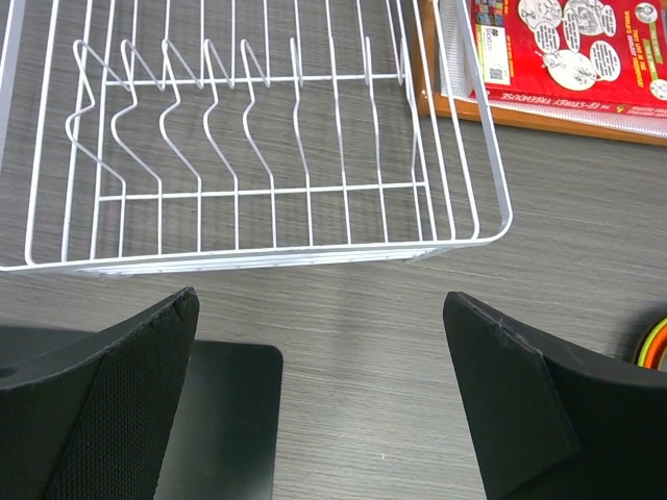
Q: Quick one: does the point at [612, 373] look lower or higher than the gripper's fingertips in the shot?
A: lower
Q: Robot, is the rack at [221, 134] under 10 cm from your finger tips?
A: no
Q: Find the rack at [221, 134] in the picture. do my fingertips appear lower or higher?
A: lower
